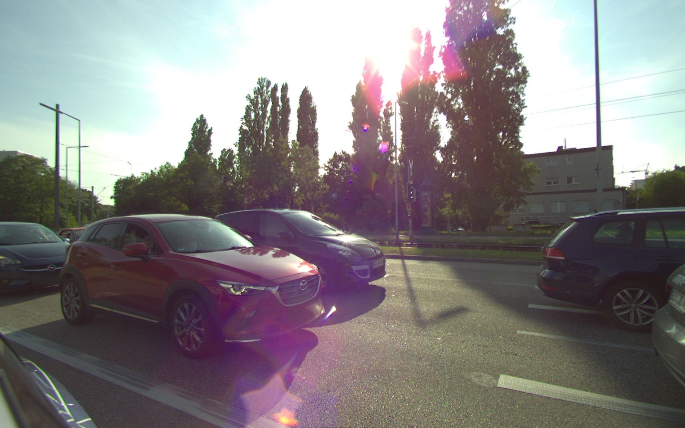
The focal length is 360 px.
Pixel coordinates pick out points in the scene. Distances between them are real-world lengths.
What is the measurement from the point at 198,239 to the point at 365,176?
150 ft

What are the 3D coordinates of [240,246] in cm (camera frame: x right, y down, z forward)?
(-120, 41, 442)

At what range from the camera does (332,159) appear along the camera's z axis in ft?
206

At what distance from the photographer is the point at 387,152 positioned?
179ft

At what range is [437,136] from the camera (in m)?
40.1

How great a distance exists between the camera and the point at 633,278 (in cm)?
428

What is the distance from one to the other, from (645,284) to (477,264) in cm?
554

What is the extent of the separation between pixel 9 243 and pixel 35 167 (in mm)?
72308

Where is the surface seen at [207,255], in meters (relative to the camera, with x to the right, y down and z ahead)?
(-2.07, 0.66, 5.66)

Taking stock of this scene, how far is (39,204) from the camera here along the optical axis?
59.1 metres

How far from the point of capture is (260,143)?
75.5m

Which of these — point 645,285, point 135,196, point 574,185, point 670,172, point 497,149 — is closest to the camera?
point 645,285

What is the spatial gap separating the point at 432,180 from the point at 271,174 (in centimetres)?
1762

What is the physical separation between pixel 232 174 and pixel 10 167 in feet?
141

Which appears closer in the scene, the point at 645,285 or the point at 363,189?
the point at 645,285

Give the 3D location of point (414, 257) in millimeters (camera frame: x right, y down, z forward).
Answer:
(2437, 1366, 11185)

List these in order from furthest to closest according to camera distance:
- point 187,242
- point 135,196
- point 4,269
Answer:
point 135,196 → point 4,269 → point 187,242

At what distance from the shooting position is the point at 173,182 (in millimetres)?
51420

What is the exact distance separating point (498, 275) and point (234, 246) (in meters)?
6.01

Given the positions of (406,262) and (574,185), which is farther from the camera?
(574,185)

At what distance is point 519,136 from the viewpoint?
37559 mm

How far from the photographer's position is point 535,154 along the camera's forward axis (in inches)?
2269

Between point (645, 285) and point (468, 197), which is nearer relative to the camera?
point (645, 285)
